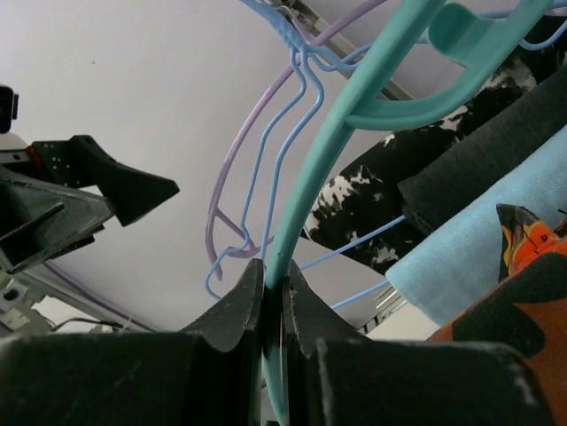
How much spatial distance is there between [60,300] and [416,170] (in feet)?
2.429

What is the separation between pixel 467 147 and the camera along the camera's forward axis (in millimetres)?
253

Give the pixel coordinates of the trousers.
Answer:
[532,244]

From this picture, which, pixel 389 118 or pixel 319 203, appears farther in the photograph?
pixel 319 203

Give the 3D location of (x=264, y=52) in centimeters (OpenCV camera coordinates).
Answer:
(-2.8, -24.0, 50.8)

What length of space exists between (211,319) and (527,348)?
0.106 meters

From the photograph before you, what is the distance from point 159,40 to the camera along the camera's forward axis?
1.657 feet

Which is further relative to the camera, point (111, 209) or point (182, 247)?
point (182, 247)

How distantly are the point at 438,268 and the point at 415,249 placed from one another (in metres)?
0.021

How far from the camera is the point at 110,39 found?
50.6cm

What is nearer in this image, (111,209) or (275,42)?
(111,209)

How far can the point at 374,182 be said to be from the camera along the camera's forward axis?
30.0cm

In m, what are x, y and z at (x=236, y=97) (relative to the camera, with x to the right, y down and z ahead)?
(-0.073, -0.184, 0.538)

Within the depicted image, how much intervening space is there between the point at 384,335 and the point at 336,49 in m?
0.478

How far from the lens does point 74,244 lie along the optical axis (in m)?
0.291

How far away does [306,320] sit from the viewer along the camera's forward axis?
0.082m

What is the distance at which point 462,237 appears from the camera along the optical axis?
0.721 ft

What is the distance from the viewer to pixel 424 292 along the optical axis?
23.5cm
